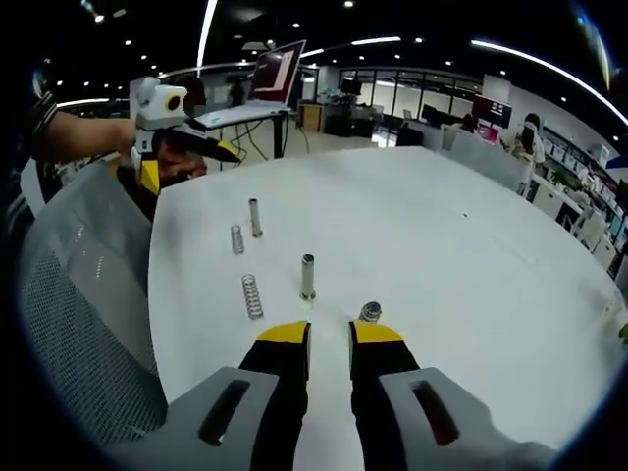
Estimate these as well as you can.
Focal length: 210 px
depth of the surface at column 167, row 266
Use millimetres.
232 mm

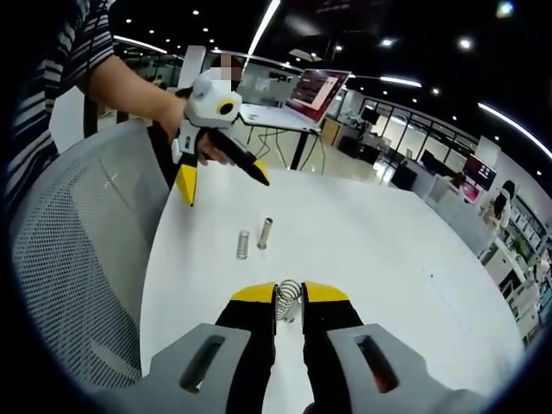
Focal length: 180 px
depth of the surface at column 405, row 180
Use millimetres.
3682 mm

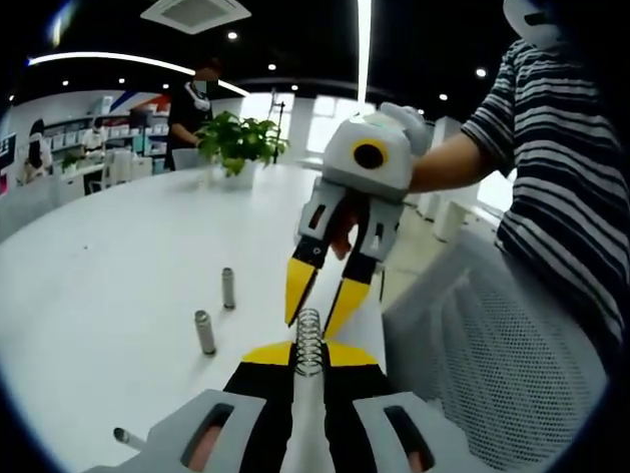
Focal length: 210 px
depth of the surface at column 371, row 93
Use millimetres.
3801 mm

